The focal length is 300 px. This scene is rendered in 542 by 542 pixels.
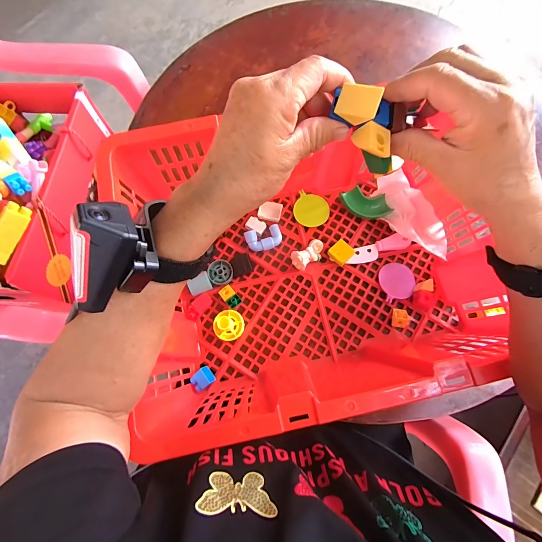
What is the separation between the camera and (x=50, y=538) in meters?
0.154

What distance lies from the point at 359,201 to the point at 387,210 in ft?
0.156

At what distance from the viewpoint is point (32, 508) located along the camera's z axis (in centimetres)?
16.2

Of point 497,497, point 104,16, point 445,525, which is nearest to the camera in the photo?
point 445,525

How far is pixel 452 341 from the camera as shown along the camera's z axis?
1.302ft

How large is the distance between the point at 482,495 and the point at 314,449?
0.228m

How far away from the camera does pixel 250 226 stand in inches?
18.73

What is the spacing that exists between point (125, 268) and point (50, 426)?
127 mm

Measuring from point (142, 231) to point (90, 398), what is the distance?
0.133m

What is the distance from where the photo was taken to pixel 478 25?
1.187 m

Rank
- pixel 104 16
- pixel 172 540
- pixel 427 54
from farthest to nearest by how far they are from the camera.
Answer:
pixel 104 16 > pixel 427 54 > pixel 172 540

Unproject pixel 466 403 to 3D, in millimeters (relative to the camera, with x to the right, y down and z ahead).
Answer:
(273, 183, 419)

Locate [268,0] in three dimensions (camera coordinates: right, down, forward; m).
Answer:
(-0.013, -1.208, 1.315)

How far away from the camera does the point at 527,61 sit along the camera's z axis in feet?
3.826

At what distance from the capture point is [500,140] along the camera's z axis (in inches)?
6.85

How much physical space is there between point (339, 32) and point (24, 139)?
2.103 ft

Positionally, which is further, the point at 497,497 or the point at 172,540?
the point at 497,497

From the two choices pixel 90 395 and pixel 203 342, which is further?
pixel 203 342

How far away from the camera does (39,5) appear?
126.1 cm

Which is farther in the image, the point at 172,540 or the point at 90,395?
the point at 90,395

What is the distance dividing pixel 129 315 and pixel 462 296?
0.453 metres

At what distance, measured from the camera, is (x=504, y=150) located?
0.586ft

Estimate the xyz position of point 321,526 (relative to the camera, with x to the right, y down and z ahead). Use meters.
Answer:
(0.033, 0.165, 0.196)
